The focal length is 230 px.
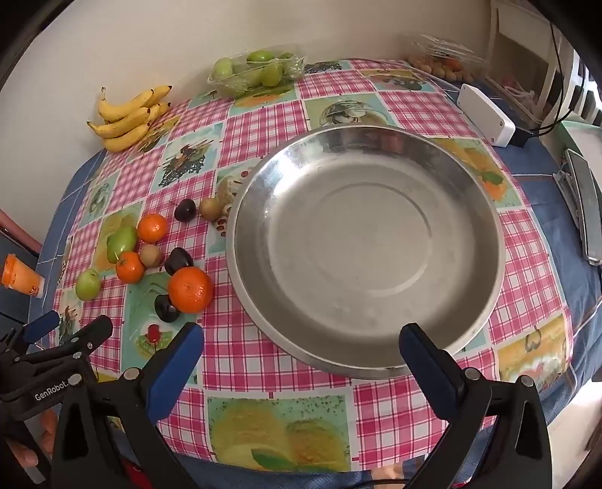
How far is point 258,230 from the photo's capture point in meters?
0.202

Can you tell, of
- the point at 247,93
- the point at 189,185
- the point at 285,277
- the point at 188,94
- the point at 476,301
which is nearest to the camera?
the point at 476,301

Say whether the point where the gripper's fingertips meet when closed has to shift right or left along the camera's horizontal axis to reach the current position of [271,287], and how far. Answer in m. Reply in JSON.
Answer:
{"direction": "left", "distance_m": 0.023}

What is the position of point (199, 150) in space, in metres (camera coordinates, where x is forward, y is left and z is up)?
(0.295, 0.149, 0.161)

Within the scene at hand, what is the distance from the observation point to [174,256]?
19.8 centimetres

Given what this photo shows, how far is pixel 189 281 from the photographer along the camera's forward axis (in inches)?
6.79

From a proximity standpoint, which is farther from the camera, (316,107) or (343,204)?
(316,107)

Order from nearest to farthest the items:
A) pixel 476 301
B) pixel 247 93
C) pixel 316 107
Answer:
pixel 476 301, pixel 316 107, pixel 247 93

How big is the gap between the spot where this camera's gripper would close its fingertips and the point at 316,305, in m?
0.050

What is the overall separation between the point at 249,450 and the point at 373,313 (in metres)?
0.151

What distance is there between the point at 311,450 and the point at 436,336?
0.407 feet

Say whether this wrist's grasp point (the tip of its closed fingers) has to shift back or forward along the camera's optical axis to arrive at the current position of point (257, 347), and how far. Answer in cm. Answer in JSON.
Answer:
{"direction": "forward", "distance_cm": 4.3}

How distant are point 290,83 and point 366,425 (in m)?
0.497

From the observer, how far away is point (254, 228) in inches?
7.79

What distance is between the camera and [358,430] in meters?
0.130

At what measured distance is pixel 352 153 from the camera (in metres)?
0.225

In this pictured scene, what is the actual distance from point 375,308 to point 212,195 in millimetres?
211

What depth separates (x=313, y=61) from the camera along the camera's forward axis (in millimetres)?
374

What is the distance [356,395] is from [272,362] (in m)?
0.069

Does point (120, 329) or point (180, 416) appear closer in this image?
point (180, 416)

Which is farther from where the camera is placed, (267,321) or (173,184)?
(173,184)

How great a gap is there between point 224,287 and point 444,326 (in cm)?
18.5

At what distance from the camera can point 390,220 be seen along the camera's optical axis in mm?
196

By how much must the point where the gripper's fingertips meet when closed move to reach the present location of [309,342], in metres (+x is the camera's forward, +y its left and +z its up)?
(0.017, -0.005, -0.019)

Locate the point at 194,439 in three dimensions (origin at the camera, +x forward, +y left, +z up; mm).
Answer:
(141, 93, -159)

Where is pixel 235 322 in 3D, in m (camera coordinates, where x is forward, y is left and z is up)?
(0.184, 0.054, -0.054)

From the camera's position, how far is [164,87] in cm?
35.6
